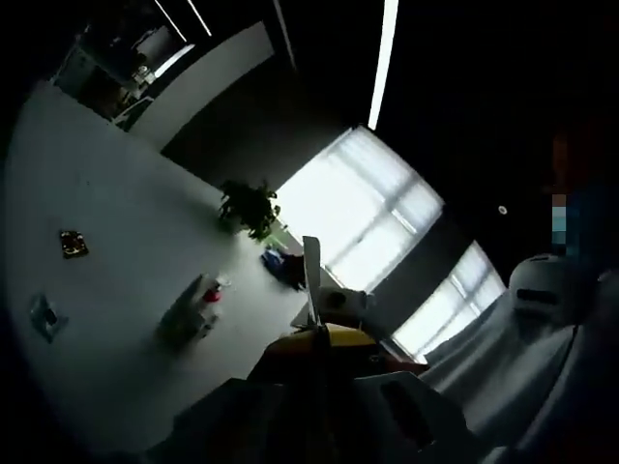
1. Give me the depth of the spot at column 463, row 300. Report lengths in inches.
88.5 in
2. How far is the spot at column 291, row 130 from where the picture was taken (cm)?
275.9 cm
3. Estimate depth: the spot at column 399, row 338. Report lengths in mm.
2291 mm
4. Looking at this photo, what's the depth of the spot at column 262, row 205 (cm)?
108.3 cm
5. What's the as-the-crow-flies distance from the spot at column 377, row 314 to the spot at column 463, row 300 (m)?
1.368 m
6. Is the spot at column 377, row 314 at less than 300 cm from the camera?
Yes
